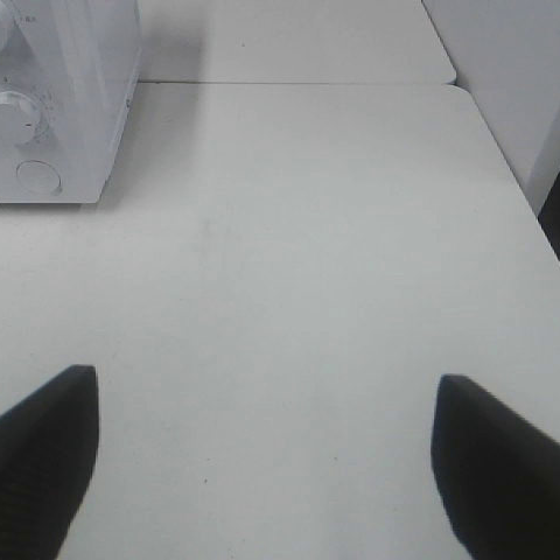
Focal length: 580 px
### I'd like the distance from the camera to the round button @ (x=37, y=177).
Around 49.0 cm

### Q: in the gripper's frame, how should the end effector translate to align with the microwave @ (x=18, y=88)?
Left 18.5 cm, up 4.1 cm

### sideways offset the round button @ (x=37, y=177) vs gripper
Left 19.3 cm

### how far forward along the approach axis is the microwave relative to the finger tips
Around 35.7 cm

